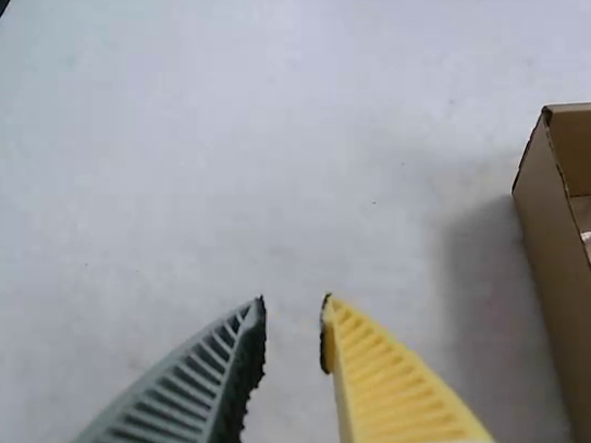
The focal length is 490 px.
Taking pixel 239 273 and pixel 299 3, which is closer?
pixel 239 273

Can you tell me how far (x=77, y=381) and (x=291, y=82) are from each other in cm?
19.4

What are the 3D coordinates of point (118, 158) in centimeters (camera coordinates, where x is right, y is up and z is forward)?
(-9.9, 3.5, 27.4)

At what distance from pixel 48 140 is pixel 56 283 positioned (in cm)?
9.7

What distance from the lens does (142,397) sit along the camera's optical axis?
0.090 metres

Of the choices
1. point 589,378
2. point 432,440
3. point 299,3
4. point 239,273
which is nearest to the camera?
point 432,440

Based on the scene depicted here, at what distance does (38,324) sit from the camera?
0.224m

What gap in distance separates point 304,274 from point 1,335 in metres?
0.138

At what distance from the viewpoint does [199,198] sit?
25.4 cm

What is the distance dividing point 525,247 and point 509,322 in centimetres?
3.6

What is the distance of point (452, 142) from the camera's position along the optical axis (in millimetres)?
255

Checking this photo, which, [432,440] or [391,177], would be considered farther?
[391,177]

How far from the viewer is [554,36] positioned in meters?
0.287

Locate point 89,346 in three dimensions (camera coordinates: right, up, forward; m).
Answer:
(-0.089, -0.054, 0.216)

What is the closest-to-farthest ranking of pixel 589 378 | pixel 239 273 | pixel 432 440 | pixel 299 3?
1. pixel 432 440
2. pixel 589 378
3. pixel 239 273
4. pixel 299 3

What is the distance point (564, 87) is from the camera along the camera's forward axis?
0.871 ft

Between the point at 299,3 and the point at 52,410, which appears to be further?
the point at 299,3

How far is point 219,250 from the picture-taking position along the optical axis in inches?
9.30

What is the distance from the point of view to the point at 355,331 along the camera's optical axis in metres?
0.110

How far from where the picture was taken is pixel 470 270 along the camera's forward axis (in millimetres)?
217

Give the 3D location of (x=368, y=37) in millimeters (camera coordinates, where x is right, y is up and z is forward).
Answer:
(46, 117, 309)

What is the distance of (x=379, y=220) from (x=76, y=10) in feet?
0.926
